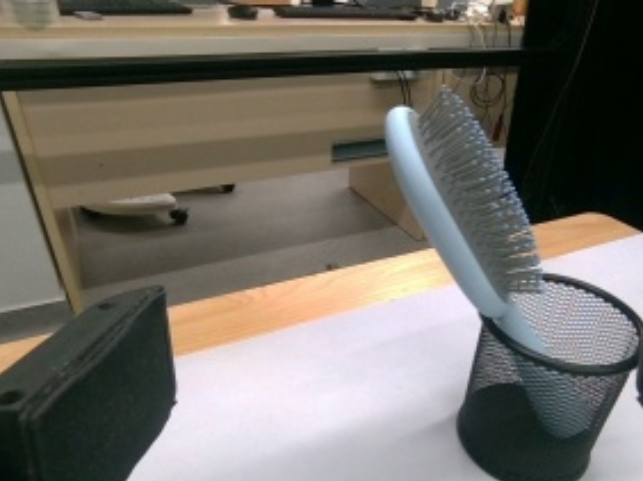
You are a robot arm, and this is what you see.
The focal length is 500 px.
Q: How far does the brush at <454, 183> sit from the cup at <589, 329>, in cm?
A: Around 14.9 centimetres
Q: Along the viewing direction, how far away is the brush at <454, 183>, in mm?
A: Around 213 millimetres
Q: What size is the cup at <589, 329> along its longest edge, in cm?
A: Around 12.7 centimetres
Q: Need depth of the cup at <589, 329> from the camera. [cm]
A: Around 29.7 centimetres
